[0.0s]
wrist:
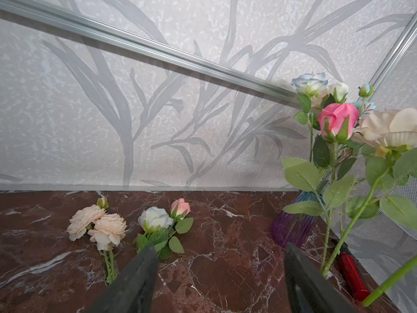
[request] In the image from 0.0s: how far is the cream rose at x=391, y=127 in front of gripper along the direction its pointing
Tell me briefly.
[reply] 7.0 inches.
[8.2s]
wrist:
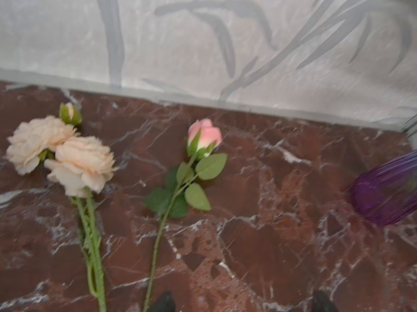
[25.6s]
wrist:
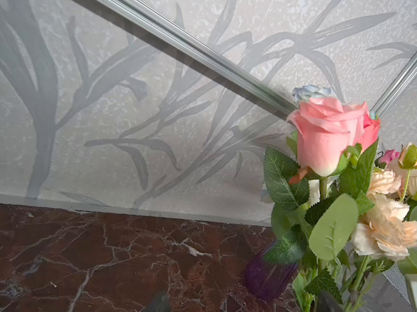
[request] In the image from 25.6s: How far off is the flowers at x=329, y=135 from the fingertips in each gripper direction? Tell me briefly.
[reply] You'd move 2.7 inches right, 1.0 inches up and 4.4 inches forward.
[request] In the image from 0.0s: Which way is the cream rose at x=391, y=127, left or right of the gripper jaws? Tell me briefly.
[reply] The answer is right.
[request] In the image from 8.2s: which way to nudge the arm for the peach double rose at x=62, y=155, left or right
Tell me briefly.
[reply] Left.
